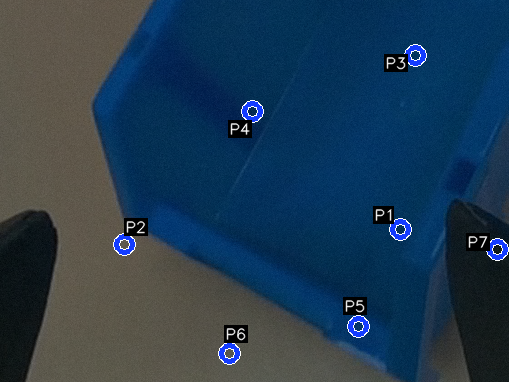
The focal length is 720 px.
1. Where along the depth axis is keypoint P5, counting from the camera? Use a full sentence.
In this image, the depth of keypoint P5 is roughly 27.7 cm.
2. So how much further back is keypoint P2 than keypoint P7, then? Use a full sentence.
Subtracting the depth of keypoint P7 from that of keypoint P2 gives 28.2 cm.
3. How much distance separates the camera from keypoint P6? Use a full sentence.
Seen from the camera, keypoint P6 lies at a depth of 35.5 cm.
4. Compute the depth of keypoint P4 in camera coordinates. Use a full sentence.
The range from the camera to keypoint P4 is 36.1 cm.
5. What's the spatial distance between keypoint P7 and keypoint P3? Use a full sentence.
The straight-line distance between keypoint P7 and keypoint P3 is 25.8 cm.
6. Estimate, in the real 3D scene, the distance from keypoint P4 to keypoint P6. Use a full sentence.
Measured in 3D, the distance from keypoint P4 to keypoint P6 is 11.9 cm.
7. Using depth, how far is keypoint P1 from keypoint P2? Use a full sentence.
The distance of keypoint P1 from keypoint P2 is about 15.3 cm.
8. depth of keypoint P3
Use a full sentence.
The estimated depth of keypoint P3 from the camera is 35.8 cm.
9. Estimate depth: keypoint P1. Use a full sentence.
Seen from the camera, keypoint P1 lies at a depth of 33.6 cm.
